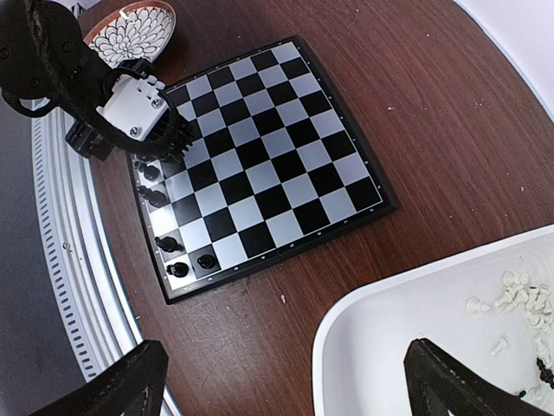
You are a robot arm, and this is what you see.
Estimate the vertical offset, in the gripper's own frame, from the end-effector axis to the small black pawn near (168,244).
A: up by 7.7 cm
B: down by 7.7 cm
B
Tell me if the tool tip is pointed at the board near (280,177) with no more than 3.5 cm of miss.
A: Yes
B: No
A
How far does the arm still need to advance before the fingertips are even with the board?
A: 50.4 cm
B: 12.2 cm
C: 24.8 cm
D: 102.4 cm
C
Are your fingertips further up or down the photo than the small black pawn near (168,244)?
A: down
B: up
A
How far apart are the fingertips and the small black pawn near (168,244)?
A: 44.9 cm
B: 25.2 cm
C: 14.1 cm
B
